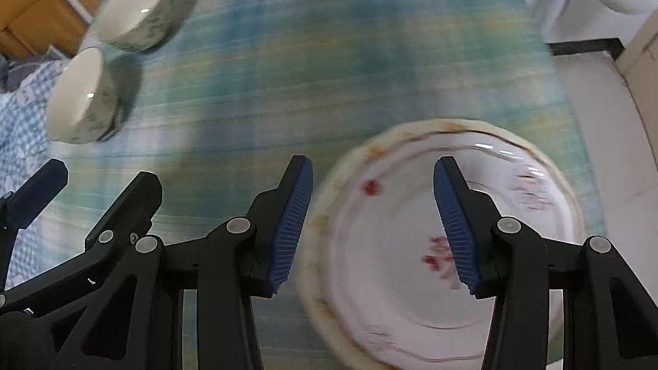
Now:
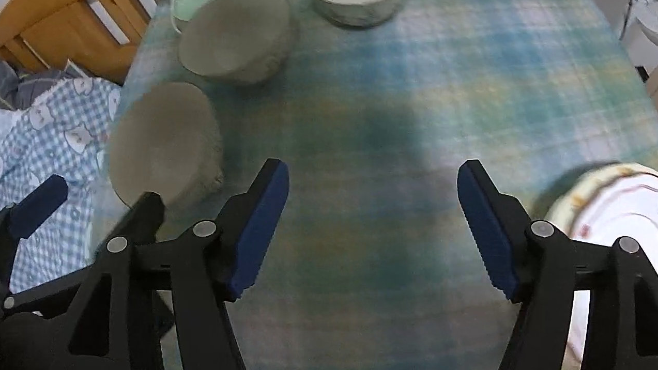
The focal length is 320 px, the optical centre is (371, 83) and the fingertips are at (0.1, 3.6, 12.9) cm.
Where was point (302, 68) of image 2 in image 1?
[187, 32]
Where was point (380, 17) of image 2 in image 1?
out of view
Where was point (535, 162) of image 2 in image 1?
[359, 112]
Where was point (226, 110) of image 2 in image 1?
[132, 71]
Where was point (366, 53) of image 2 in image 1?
[235, 15]
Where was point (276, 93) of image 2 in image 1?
[166, 54]
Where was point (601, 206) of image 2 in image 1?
[399, 161]
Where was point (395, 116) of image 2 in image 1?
[241, 67]
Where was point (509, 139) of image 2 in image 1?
[336, 88]
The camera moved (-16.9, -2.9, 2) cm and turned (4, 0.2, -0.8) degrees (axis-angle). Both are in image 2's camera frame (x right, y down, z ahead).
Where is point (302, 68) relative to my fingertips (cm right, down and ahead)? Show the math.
Match in image 1: (187, 32)
Lens distortion: too large to triangulate
Depth ~ 35.3 cm
Right of the camera ~ -7.8 cm
Down from the camera ~ -1.6 cm
From the fingertips = (right, down, depth) - fingertips = (-7.8, -1.6, 35.3) - (0.1, 3.6, 12.9) = (-7.9, -5.2, 22.4) cm
Is that point where the fingertips would close? no
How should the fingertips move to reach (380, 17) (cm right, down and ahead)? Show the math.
Match in image 1: out of view, so can't triangulate
Depth ~ 34.4 cm
Right of the camera = (x - centre x) * depth / focal length = (380 - 371) * 34.4 / 320 = 1.0 cm
Down from the camera = (y - centre y) * depth / focal length = (17 - 83) * 34.4 / 320 = -7.1 cm
From the fingertips = (right, down, depth) - fingertips = (1.0, -7.1, 34.4) - (0.1, 3.6, 12.9) = (0.9, -10.7, 21.5) cm
Is that point where the fingertips would close? no
